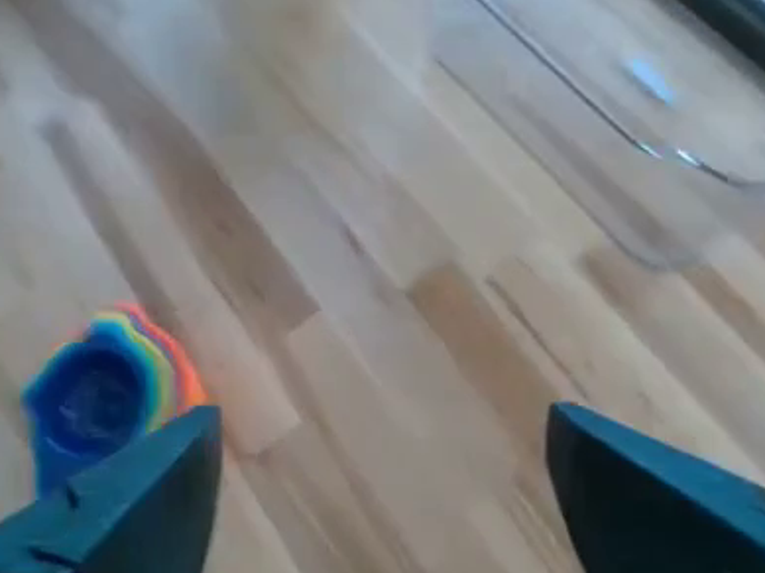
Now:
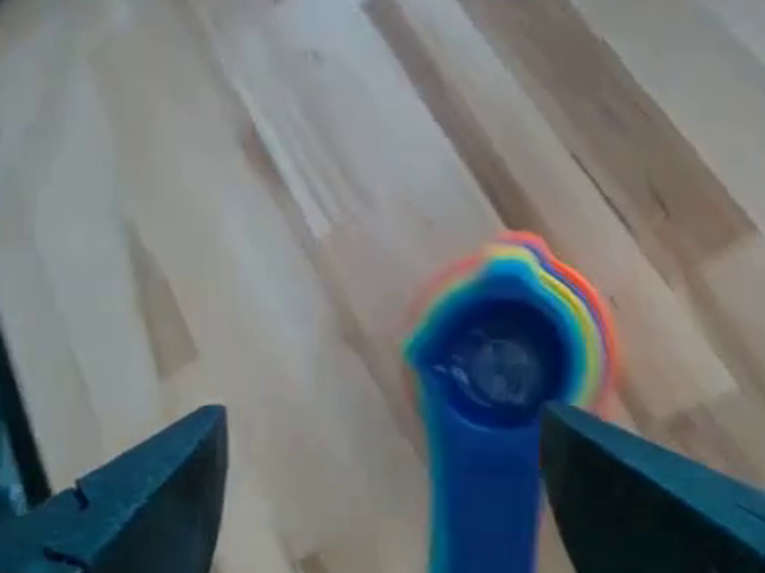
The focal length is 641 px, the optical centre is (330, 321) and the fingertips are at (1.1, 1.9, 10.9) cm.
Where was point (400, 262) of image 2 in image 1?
[52, 336]
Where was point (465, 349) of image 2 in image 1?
[77, 394]
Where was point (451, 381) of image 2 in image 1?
[62, 419]
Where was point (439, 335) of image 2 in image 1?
[51, 382]
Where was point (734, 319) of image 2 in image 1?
[303, 374]
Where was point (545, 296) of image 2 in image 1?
[130, 347]
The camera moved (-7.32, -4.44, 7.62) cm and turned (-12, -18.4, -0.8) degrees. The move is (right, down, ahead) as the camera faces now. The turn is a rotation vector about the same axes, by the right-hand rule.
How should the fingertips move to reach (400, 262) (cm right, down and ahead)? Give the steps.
In image 1: (52, 336)
Lens distortion: small
Corrected for the turn = (52, 336) rotated by (12, 18.4, 0.8) degrees = (272, 201)
Disparity in x = 272 − 400 = -128 px
Pixels from centre = 272 − 330 = -58 px
Depth = (focal length × move right − pixels from centre × move ahead) / disparity = (641 × (-7.32) − (-58) × 7.62) / (-128) = (-4692.12 − (-441.96)) / (-128) = -4250.16 / (-128) = 33.2 cm
Right of the camera = (x − centre x) × depth / focal length = (400 − 330) × 33.2 / 641 = 3.6 cm
Down from the camera = (y − centre y) × depth / focal length = (262 − 321) × 33.2 / 641 = -3.1 cm
Offset = (right, down, depth) − fingertips = (3.6, -3.1, 33.2) − (1.1, 1.9, 10.9) = (2.5, -5.0, 22.3) cm
If I closed now, would that point be between the fingertips? no
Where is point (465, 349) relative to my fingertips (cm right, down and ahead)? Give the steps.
In image 1: (77, 394)
Lens distortion: small
Corrected for the turn = (77, 394) rotated by (12, 18.4, 0.8) degrees = (296, 256)
Disparity in x = 296 − 465 = -169 px
Pixels from centre = 296 − 330 = -34 px
Depth = (focal length × move right − pixels from centre × move ahead) / disparity = (641 × (-7.32) − (-34) × 7.62) / (-169) = (-4692.12 − (-259.08)) / (-169) = -4433.04 / (-169) = 26.2 cm
Right of the camera = (x − centre x) × depth / focal length = (465 − 330) × 26.2 / 641 = 5.5 cm
Down from the camera = (y − centre y) × depth / focal length = (349 − 321) × 26.2 / 641 = 1.1 cm
Offset = (right, down, depth) − fingertips = (5.5, 1.1, 26.2) − (1.1, 1.9, 10.9) = (4.4, -0.8, 15.3) cm
If I closed now, would that point be between the fingertips? no
